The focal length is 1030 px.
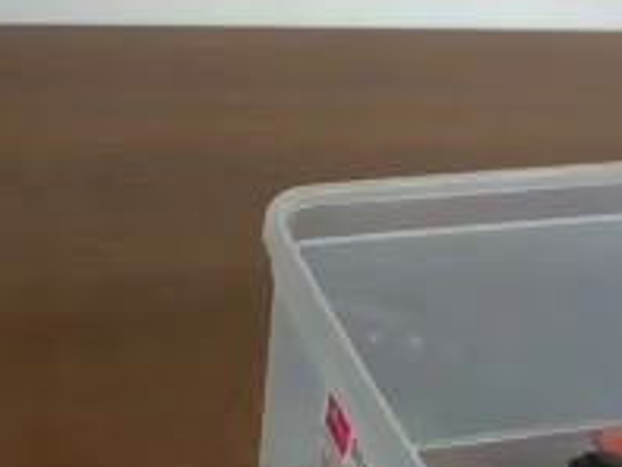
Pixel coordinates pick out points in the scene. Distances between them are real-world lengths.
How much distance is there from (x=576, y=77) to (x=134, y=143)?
0.29 m

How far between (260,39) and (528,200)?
13.71 inches

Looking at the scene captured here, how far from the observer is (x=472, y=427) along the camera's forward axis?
0.37 metres

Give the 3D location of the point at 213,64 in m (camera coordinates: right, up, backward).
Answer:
(-0.057, 0.098, -0.593)

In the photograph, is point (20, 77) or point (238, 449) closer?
point (238, 449)

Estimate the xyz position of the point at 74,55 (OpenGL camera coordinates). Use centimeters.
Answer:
(-13.7, 10.3, -57.9)

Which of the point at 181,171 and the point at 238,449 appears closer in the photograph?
the point at 238,449

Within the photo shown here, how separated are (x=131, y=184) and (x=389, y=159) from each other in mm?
134

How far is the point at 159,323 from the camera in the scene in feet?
1.29

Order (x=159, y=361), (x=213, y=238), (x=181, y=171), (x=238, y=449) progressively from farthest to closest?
1. (x=181, y=171)
2. (x=213, y=238)
3. (x=159, y=361)
4. (x=238, y=449)

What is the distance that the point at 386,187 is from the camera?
29.9 centimetres

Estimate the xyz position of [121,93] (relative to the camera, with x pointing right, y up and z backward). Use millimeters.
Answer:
(-102, 76, -545)

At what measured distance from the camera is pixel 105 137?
0.50m

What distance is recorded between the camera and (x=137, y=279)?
0.41 metres

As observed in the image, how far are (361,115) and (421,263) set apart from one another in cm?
26.4

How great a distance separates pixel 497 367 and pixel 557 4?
40.8 cm

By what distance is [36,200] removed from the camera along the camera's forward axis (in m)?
0.45

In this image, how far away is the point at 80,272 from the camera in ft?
1.34

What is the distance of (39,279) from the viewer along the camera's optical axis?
0.40m

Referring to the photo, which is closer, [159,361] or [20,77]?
[159,361]

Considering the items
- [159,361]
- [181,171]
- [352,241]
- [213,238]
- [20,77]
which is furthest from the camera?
[20,77]

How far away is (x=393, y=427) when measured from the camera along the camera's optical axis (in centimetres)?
22.0

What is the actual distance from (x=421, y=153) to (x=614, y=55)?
0.691ft
